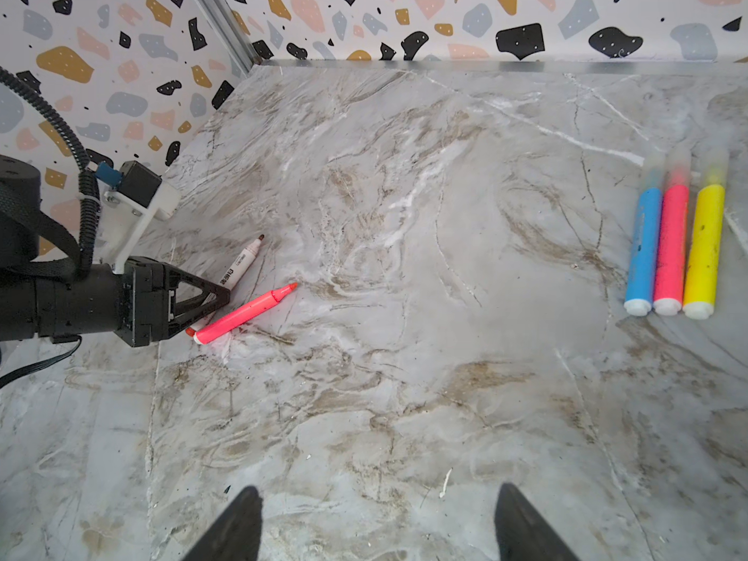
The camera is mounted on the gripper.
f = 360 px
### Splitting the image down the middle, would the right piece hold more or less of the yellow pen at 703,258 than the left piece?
More.

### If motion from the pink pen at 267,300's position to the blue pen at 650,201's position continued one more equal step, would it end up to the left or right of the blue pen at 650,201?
Right.

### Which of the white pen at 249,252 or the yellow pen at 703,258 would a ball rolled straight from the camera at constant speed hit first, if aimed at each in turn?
The yellow pen.

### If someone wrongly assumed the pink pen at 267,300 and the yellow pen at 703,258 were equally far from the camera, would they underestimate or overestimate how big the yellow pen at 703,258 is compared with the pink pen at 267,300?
Overestimate.

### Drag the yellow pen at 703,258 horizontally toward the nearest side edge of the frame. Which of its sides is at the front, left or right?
Right.

